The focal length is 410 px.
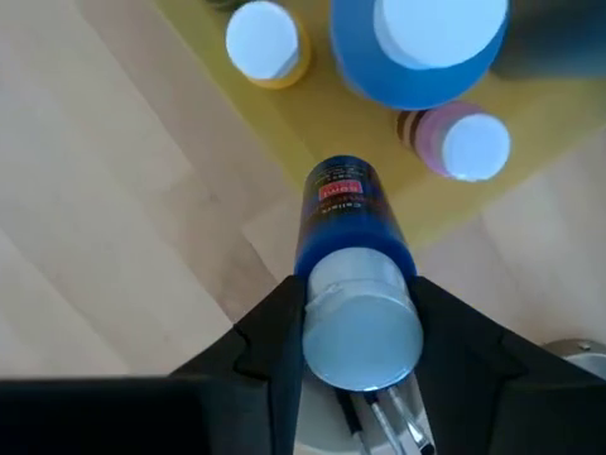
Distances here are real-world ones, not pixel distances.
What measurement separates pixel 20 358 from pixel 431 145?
0.339 m

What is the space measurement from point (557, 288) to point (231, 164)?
0.242m

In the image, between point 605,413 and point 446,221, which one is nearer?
point 605,413

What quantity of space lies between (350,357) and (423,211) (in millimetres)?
194

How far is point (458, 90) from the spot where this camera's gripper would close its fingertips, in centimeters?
6.4

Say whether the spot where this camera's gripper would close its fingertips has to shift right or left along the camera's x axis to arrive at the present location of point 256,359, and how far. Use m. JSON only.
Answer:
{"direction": "left", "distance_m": 0.023}

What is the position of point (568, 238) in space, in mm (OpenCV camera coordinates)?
(181, 7, 270)

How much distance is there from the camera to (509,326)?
29.4 centimetres

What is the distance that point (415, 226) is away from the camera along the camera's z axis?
10.53 inches

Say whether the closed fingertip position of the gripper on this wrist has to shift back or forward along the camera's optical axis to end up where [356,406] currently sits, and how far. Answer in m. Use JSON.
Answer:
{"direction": "forward", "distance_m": 0.093}

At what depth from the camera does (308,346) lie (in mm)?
87

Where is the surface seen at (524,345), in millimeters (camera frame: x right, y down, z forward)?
(37, 20, 67)

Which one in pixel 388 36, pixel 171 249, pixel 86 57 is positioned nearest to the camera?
pixel 388 36

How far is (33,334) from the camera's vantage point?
1.036 ft

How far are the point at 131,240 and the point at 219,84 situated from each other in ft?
0.402

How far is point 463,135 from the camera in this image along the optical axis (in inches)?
6.10

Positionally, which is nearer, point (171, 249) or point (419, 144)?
point (419, 144)

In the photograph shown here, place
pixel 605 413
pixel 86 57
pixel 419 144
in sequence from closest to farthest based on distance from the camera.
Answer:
pixel 605 413 < pixel 419 144 < pixel 86 57

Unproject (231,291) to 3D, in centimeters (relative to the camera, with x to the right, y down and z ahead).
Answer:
(-5.0, 4.5, 29.6)

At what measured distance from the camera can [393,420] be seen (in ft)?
0.642

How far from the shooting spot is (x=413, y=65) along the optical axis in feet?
0.329

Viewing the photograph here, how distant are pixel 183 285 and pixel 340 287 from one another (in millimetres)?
230

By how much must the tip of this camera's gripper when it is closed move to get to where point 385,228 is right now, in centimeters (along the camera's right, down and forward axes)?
(0.7, -1.8, 0.1)

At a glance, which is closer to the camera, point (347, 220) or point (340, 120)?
point (347, 220)

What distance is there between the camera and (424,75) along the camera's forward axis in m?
0.111

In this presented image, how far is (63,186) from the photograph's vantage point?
0.277 metres

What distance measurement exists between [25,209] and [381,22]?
0.282 metres
